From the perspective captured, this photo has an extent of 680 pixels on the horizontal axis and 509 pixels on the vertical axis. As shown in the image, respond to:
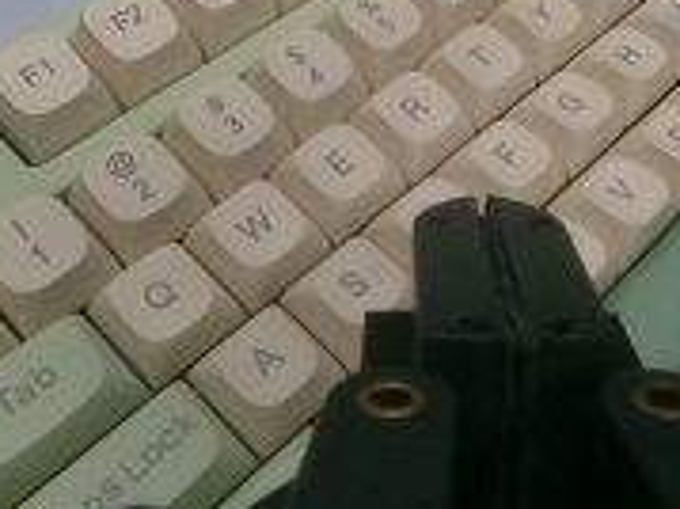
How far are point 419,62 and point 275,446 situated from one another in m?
0.080

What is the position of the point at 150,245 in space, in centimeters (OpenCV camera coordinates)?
(-3.0, -0.2, 13.5)

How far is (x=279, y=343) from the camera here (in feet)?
0.414

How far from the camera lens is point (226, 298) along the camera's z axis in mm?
131

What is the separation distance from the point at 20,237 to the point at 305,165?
1.84 inches

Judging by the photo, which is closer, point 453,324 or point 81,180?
point 453,324

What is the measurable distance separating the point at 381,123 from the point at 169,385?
0.058m

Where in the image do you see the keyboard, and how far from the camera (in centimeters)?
(161, 146), 13.9 centimeters

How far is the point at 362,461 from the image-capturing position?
6.2 cm

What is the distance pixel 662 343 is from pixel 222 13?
0.099m

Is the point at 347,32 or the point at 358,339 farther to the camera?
the point at 347,32

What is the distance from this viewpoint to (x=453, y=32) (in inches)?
6.44

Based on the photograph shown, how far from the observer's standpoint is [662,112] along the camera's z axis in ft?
0.503

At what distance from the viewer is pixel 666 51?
0.160m

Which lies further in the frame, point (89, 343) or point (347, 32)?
point (347, 32)

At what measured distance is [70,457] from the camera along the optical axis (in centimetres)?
12.0

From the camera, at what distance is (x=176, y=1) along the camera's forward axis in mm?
156

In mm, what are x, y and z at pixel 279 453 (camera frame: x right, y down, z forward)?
(-9, 29, 121)
